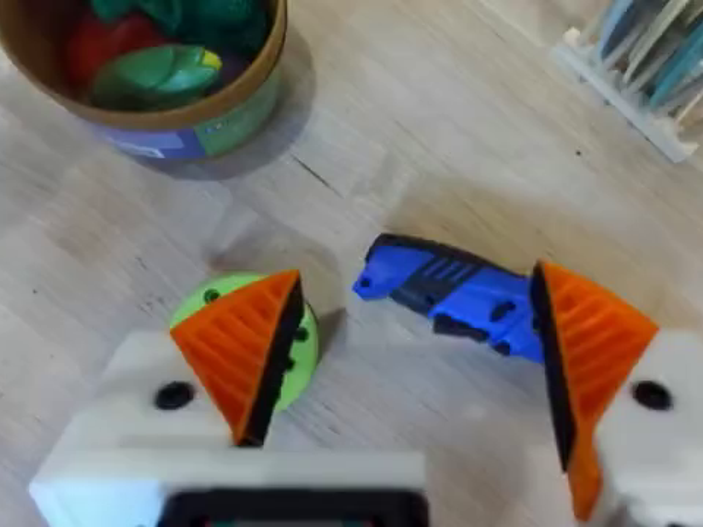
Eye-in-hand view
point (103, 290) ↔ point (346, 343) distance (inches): 6.1
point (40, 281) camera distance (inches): 13.7
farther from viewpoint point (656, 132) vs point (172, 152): point (656, 132)
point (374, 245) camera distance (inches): 13.0
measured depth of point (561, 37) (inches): 15.3
